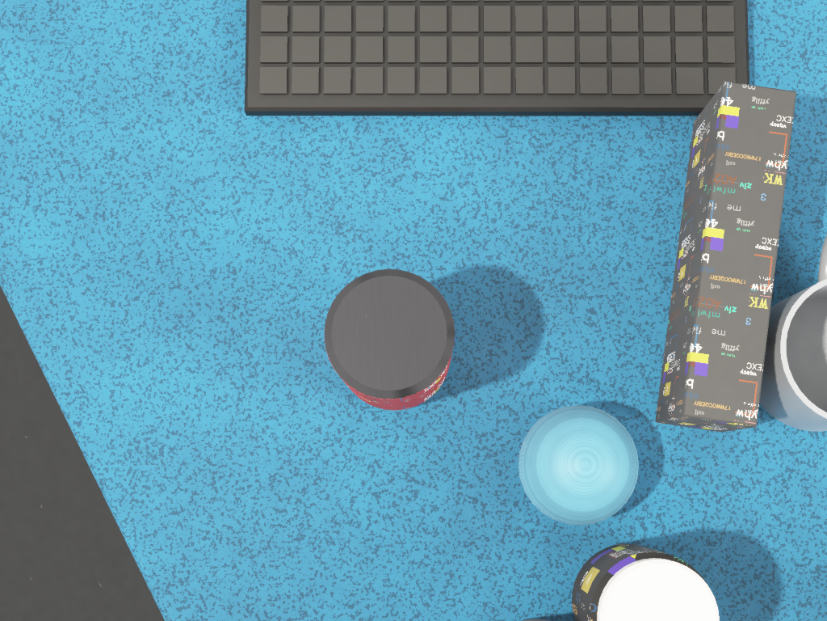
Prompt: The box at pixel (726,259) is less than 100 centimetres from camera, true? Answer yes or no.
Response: Yes.

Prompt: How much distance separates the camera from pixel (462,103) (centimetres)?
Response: ~80.2 centimetres.

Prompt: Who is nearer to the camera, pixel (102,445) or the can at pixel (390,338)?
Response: The can at pixel (390,338).

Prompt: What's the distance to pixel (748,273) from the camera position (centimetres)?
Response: ~71.5 centimetres.

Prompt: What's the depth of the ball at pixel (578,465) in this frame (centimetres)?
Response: ~72.3 centimetres.

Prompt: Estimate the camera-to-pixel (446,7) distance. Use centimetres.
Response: ~80.6 centimetres.

